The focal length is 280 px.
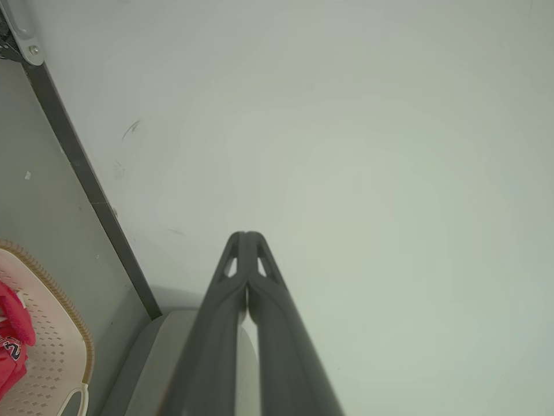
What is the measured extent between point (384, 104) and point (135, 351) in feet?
2.483

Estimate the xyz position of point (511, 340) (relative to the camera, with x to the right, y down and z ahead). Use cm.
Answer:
(65.8, 37.3, 84.4)

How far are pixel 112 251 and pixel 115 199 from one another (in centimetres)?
17.1

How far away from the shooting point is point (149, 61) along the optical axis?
0.481 m

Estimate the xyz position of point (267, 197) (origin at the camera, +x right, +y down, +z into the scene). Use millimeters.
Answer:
(-22, -23, 641)

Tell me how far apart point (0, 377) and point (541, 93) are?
90.1 centimetres

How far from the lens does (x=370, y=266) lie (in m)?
0.736

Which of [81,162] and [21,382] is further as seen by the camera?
[81,162]

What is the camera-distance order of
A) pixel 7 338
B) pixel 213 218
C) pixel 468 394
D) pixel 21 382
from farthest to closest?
pixel 468 394
pixel 213 218
pixel 21 382
pixel 7 338

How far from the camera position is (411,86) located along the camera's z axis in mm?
498

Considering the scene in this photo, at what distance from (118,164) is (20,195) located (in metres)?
0.190

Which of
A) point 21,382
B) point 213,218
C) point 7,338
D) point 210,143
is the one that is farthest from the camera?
point 213,218

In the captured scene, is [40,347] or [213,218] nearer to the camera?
[40,347]

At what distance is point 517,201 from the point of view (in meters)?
0.621

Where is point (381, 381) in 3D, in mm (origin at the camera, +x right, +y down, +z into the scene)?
(345, 576, 987)

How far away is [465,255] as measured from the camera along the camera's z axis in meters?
0.706

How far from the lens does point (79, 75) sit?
49.0 centimetres

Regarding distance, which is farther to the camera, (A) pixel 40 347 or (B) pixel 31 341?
(A) pixel 40 347

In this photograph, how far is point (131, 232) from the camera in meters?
0.716

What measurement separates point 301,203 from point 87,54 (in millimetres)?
510

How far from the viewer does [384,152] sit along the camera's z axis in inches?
22.44

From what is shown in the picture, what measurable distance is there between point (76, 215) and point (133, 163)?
0.607 feet

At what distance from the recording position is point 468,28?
44.6cm
